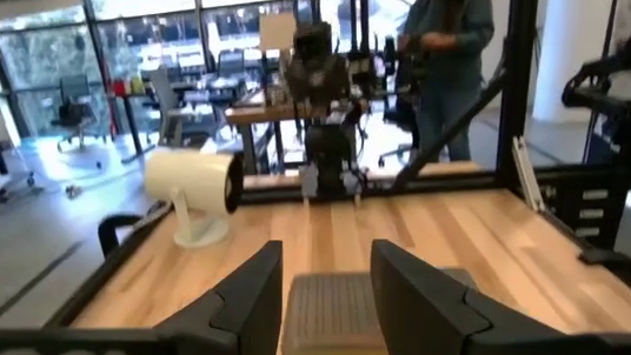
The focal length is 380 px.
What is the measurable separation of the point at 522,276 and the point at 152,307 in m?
0.51

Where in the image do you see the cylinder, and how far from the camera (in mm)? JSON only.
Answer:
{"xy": [193, 182], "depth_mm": 631}

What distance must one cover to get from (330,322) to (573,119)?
4.09 m

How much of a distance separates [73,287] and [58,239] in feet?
2.64

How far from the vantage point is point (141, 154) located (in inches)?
173.45

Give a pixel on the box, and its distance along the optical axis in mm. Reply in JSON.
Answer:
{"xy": [330, 319], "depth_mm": 382}

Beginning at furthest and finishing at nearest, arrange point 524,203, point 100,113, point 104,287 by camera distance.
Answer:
1. point 100,113
2. point 524,203
3. point 104,287

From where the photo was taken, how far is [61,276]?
2175 mm

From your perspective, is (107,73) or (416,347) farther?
(107,73)

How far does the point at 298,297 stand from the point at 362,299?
7.0 cm

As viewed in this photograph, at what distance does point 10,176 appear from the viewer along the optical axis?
364.6 cm

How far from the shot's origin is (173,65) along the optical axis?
169.53 inches

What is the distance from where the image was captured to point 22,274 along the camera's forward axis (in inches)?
87.80

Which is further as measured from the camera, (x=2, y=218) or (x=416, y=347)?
(x=2, y=218)

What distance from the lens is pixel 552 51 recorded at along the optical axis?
347.9 centimetres

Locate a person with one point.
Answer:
(452,37)

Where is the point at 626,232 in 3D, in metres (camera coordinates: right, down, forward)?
(1.828, 0.324, 2.307)

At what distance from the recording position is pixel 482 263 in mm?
562

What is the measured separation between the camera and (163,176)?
0.64m

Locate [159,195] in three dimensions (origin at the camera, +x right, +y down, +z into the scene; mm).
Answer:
(-273, 32, 651)
